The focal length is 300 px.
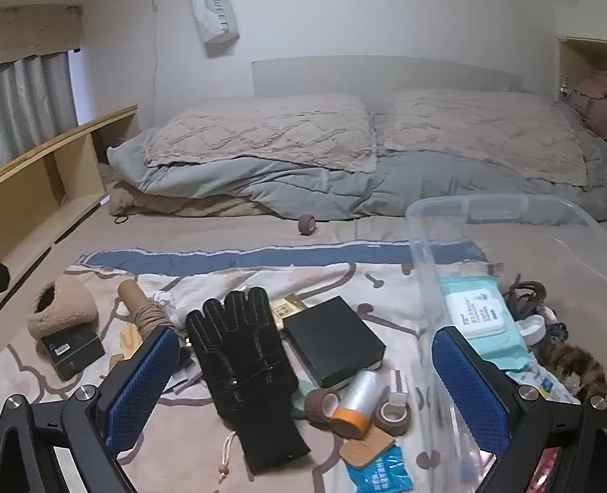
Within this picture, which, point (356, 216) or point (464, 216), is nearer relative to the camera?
point (464, 216)

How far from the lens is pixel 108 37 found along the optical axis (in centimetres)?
88.4

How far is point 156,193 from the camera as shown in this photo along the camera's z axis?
0.772 metres

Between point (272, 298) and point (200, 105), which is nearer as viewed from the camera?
point (272, 298)

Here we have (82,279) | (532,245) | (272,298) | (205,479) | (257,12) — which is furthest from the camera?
(257,12)

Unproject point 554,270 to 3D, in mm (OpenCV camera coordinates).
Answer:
(362, 36, 318)

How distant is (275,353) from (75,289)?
38.7cm

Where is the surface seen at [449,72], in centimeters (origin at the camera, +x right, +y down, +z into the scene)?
(57.6, -68.6, 92.9)

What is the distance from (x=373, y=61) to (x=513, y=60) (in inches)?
25.62

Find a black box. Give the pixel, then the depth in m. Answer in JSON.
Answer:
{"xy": [334, 348], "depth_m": 0.358}

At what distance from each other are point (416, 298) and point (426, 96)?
2.268ft

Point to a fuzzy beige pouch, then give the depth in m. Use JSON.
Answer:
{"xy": [60, 307], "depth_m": 0.366}

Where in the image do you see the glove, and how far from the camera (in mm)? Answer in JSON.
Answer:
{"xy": [247, 365], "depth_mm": 344}

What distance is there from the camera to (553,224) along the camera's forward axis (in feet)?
1.005

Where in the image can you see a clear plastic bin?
(494, 205)

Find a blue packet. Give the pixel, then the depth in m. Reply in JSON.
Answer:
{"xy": [378, 474], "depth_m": 0.236}

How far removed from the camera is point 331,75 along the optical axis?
0.994 metres

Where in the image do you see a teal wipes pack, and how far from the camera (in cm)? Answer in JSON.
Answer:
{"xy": [479, 316], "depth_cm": 27.0}

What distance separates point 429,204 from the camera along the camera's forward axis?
0.335 m

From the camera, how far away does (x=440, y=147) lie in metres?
0.714

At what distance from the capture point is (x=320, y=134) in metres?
0.735

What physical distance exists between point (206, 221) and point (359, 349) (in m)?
0.589

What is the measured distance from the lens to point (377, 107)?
1.007 metres
